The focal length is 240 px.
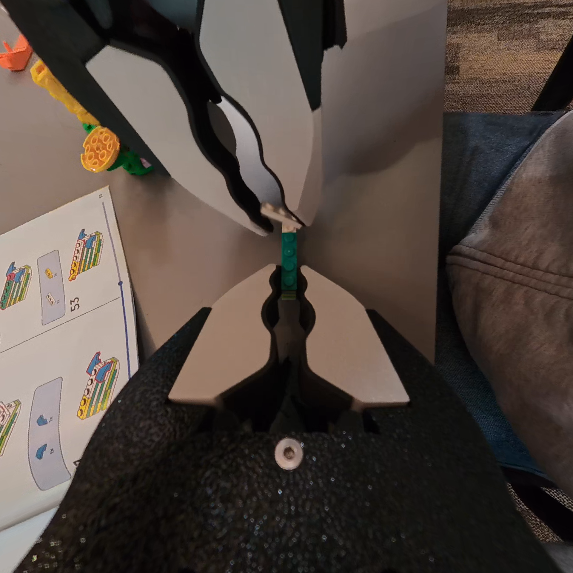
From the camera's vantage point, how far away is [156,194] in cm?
17.9

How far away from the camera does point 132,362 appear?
0.451 ft

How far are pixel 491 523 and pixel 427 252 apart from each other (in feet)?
0.413

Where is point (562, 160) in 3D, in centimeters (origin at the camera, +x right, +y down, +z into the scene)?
(18.8, -8.6, 16.4)

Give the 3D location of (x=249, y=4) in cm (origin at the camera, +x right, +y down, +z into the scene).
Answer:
(-1.0, -7.7, 6.6)

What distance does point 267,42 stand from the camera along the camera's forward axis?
7.1 centimetres

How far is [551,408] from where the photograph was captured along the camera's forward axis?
136 millimetres

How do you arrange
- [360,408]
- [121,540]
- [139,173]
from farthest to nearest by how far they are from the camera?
[139,173] → [360,408] → [121,540]

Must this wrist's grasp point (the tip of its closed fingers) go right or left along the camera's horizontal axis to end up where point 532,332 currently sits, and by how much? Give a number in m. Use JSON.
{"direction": "right", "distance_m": 0.157}

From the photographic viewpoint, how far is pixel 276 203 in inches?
6.39

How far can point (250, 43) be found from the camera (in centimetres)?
7.2

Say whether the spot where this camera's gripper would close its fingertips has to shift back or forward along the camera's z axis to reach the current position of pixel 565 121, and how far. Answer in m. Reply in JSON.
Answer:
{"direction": "forward", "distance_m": 0.026}

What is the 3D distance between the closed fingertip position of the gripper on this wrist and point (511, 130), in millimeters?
339

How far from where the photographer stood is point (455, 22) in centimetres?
113.2

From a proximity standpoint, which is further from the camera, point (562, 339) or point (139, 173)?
point (139, 173)

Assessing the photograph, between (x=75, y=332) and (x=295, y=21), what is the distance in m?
0.191

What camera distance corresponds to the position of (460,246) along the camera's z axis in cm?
21.8

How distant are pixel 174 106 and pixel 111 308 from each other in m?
0.127

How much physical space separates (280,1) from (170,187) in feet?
0.465

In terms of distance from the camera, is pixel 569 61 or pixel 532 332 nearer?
pixel 532 332

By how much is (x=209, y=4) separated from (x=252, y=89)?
21 mm

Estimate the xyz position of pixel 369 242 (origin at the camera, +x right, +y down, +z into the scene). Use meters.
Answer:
(0.051, -0.027, 0.147)

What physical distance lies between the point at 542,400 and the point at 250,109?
0.214m

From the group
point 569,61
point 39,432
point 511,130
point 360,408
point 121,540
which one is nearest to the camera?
point 121,540

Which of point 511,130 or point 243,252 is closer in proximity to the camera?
point 243,252

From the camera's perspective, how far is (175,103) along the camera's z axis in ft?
0.283

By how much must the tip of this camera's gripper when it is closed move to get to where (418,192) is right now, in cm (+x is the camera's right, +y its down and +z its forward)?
(8.3, -5.0, 0.8)
